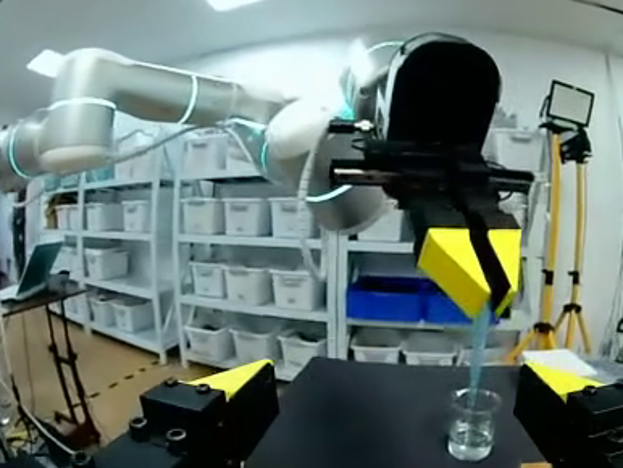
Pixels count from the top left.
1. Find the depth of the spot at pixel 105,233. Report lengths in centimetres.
256.4
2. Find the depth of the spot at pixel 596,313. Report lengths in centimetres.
178.5
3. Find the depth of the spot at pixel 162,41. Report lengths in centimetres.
256.1
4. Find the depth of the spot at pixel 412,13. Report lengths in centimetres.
207.5
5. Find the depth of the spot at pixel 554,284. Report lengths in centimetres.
187.6
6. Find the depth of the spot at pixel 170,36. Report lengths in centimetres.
249.6
